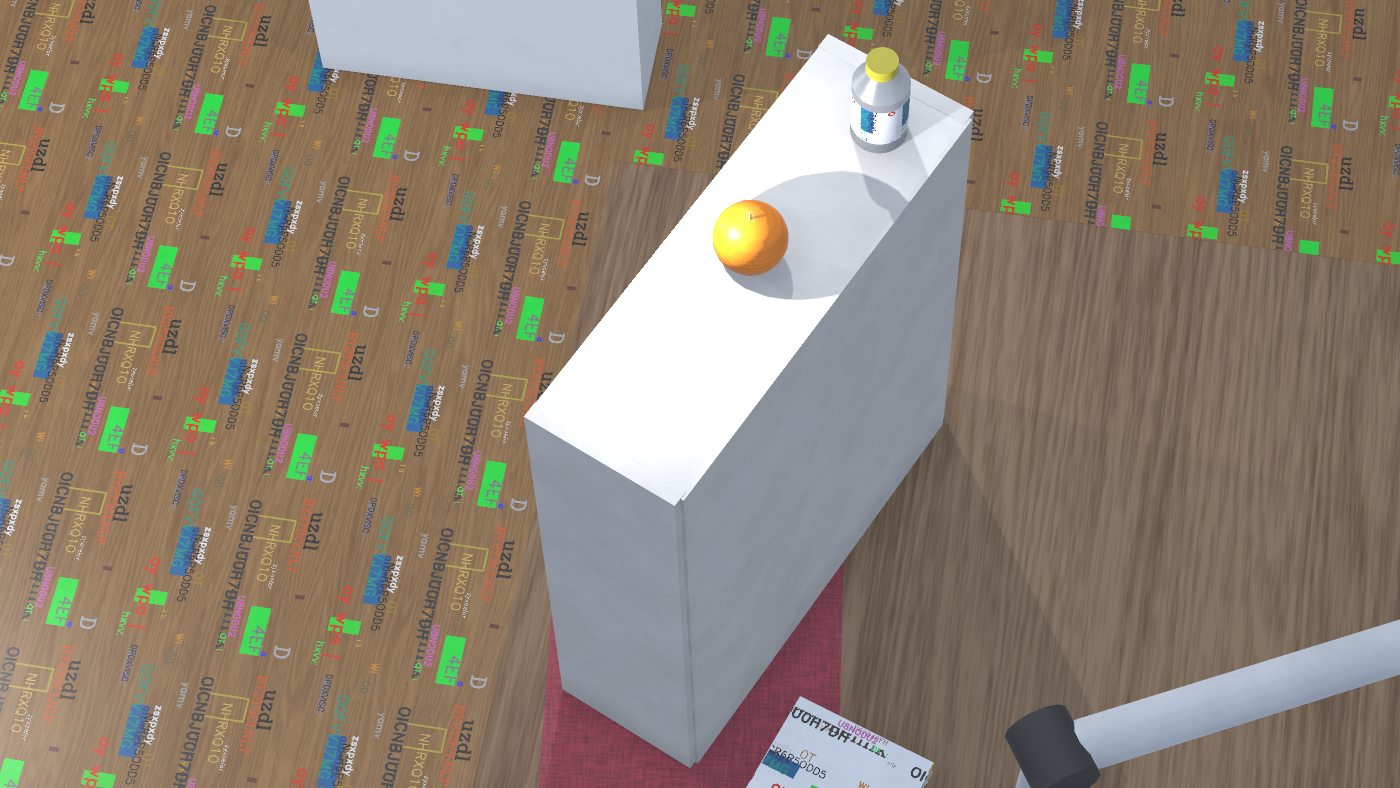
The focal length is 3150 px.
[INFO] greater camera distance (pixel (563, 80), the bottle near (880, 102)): Pixel (563, 80)
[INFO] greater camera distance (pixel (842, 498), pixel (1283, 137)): Pixel (1283, 137)
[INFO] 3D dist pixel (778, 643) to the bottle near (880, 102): 70 cm
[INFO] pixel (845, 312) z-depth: 291 cm
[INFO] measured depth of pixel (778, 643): 333 cm
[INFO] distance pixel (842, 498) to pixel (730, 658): 21 cm
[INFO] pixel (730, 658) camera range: 318 cm
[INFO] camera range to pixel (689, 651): 304 cm
